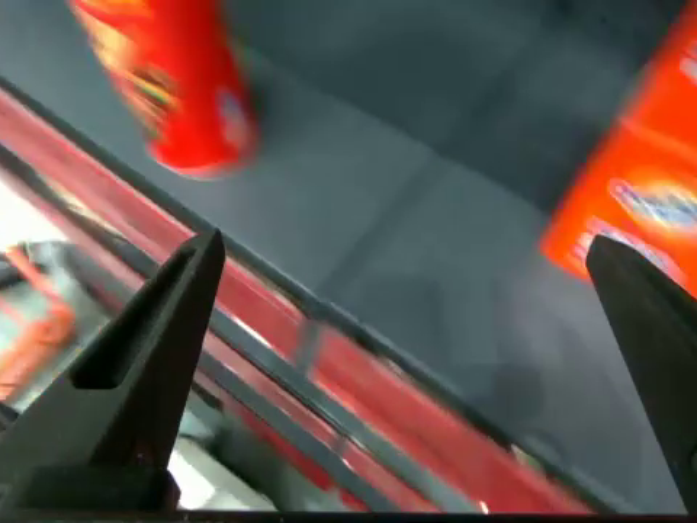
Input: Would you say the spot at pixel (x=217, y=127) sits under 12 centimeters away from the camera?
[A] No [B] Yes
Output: A
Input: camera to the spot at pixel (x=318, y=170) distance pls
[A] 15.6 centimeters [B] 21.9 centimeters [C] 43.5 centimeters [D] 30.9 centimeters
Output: D
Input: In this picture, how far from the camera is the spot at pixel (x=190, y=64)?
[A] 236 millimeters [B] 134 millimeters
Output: A
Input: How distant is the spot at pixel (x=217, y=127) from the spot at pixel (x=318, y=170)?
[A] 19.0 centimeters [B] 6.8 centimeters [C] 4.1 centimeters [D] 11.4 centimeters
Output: B
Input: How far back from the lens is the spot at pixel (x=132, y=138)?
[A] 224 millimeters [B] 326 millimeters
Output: B
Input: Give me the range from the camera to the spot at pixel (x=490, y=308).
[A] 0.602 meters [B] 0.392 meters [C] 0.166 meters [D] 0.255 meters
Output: D
